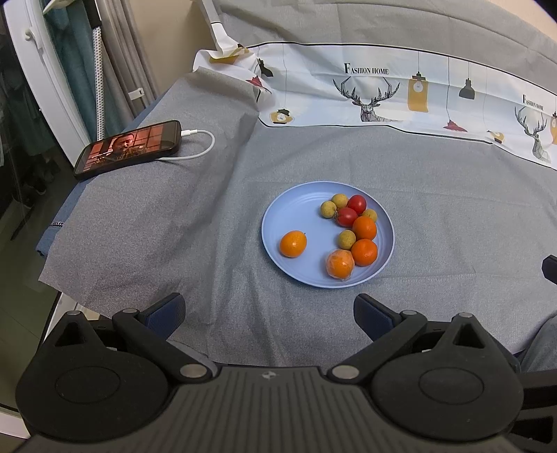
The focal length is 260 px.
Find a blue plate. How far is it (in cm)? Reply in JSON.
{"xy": [295, 209], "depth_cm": 40.4}
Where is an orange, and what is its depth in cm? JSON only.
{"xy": [295, 241], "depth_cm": 34.3}
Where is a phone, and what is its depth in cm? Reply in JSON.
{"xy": [148, 144], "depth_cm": 29.1}
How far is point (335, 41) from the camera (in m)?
0.501
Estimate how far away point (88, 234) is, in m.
0.220
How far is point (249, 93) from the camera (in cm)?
44.6
